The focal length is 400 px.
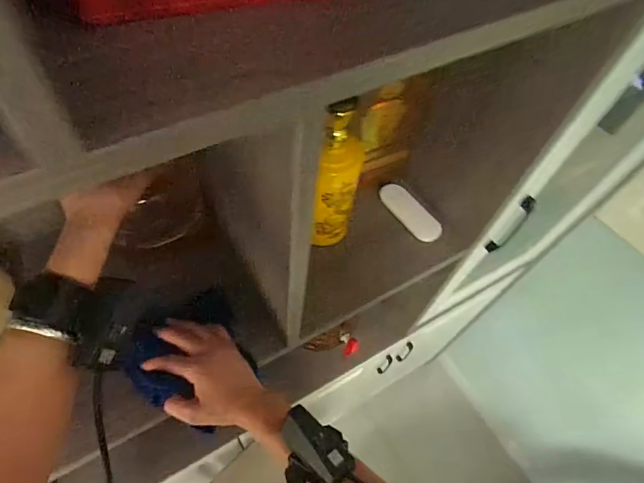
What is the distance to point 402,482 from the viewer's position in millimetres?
2141

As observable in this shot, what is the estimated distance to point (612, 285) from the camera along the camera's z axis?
1.344 m

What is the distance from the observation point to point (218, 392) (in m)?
0.427

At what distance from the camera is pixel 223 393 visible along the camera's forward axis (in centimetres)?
42.8

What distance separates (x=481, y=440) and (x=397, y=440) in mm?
426

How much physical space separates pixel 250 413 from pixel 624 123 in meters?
0.875

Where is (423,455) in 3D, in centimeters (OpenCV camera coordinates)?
(52.7, 112.3, 212.2)

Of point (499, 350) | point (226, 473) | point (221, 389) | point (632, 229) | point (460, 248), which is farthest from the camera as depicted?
point (499, 350)

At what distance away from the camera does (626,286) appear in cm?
130.4

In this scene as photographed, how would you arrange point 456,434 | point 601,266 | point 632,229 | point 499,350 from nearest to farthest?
point 632,229
point 601,266
point 499,350
point 456,434

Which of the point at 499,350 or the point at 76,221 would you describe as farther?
the point at 499,350

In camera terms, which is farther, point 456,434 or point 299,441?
point 456,434

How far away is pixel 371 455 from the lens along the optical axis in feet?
7.160

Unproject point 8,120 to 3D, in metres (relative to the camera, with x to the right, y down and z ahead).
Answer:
(-0.109, -0.042, 0.130)

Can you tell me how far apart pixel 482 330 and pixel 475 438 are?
21.91 inches

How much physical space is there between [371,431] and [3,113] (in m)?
2.362

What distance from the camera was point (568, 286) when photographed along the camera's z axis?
1.559 m

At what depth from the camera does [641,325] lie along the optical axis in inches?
50.34

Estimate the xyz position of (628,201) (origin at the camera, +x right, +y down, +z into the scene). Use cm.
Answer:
(79.7, -10.5, 109.5)

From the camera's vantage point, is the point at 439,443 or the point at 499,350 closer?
the point at 499,350

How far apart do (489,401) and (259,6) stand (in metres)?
2.077

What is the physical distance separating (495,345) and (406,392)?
56.1 cm

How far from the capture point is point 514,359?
5.931ft
